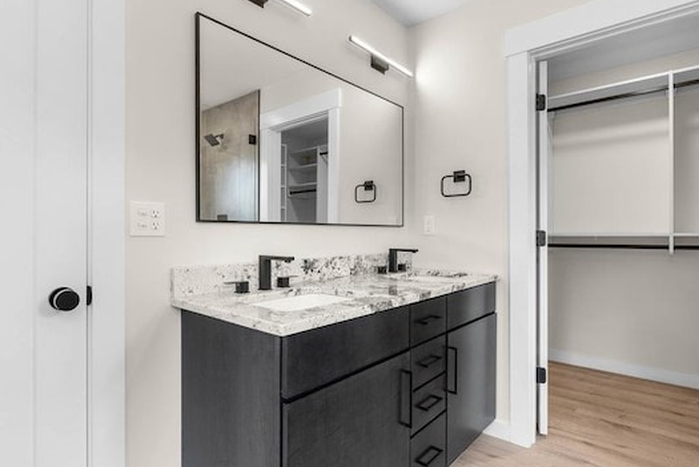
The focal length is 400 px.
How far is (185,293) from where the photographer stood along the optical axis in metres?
1.44

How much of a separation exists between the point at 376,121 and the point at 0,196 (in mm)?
1871

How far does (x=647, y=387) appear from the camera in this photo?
3094 millimetres

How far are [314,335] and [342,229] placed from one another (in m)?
1.11

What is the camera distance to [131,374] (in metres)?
1.30

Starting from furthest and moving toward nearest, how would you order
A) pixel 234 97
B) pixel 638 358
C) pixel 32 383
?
pixel 638 358, pixel 234 97, pixel 32 383

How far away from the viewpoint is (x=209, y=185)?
153cm

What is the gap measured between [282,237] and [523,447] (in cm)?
170

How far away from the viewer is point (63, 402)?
3.79ft

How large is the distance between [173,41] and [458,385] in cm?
191

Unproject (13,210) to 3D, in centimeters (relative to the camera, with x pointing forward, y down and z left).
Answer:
(106, -6, 94)

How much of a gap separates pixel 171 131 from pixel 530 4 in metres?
2.04

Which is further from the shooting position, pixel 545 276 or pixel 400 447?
pixel 545 276

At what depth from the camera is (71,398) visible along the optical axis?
3.85 feet

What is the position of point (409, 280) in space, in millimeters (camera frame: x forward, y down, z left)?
(2180, 249, -313)

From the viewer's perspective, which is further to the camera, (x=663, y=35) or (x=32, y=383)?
(x=663, y=35)

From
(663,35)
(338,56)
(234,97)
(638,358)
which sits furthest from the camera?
(638,358)

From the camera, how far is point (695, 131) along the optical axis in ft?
10.0

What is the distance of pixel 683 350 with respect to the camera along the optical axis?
313 cm

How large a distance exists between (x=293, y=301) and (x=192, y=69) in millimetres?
993

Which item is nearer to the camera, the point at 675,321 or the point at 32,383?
the point at 32,383

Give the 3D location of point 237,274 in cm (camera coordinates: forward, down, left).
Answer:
(162, 17, 46)

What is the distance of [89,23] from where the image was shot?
3.94ft
